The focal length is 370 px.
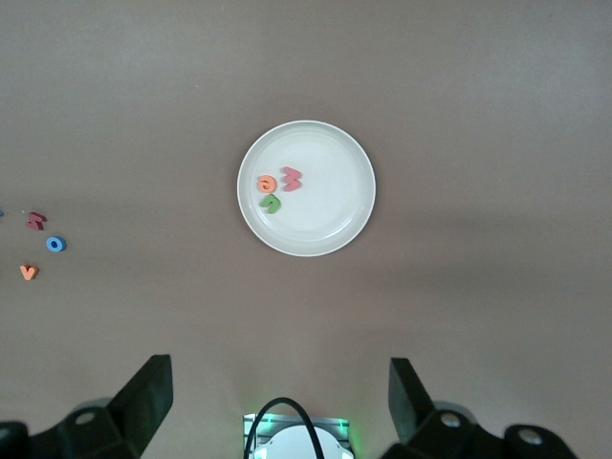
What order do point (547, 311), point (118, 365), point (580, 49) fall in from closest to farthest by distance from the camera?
1. point (580, 49)
2. point (547, 311)
3. point (118, 365)

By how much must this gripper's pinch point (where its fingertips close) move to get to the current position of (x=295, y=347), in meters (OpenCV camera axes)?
(-0.012, 0.142, 0.475)

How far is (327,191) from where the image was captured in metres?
0.552

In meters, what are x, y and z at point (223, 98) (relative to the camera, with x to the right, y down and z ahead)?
(-0.120, -0.186, 0.520)

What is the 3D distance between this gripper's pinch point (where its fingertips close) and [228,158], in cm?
42.9

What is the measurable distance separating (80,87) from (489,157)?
593 millimetres

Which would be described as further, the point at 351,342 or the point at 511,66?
the point at 351,342

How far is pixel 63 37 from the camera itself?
0.500 meters

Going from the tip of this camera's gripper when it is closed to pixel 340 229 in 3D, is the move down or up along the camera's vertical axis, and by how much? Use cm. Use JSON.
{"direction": "up", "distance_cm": 6.1}

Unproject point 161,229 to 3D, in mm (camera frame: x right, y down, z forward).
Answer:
(-231, -2, 580)

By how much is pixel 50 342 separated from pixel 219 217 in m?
0.393

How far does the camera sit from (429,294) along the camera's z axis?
60.1 cm

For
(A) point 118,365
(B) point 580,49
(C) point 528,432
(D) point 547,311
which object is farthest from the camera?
(A) point 118,365

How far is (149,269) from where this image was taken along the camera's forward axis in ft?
1.970

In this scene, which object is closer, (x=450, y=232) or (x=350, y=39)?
(x=350, y=39)

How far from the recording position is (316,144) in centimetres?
53.0

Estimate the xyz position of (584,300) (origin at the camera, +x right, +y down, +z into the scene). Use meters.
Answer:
(0.452, 0.114, 0.599)

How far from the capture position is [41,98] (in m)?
0.524

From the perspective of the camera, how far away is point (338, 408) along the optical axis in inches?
26.56

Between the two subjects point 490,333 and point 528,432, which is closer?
point 528,432

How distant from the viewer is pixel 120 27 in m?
0.495

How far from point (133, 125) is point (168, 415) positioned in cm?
52.3

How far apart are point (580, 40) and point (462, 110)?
6.75 inches

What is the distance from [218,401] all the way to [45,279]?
364 millimetres

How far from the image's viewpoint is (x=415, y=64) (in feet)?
1.647

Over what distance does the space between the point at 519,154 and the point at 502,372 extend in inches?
14.83

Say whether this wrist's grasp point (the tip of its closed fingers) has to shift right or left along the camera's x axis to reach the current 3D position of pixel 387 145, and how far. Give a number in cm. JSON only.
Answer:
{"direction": "right", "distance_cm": 12.5}
